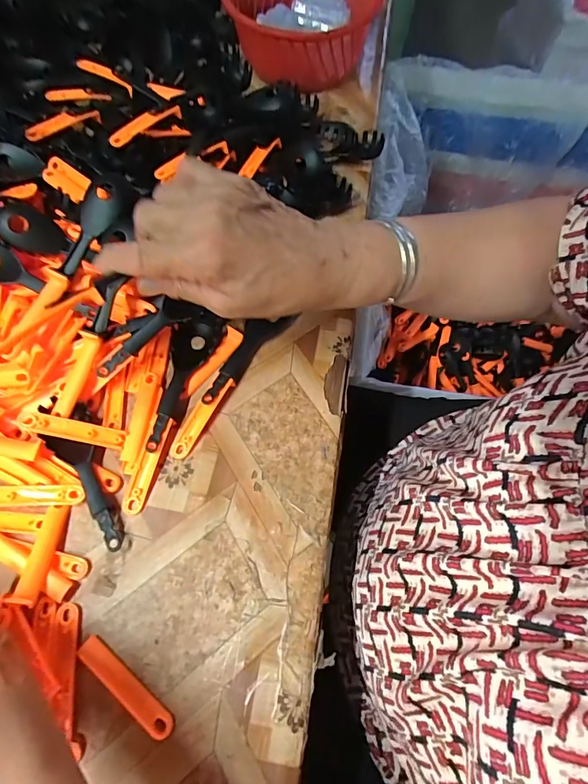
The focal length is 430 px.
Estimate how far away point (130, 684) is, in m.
0.266
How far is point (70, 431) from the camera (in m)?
0.319
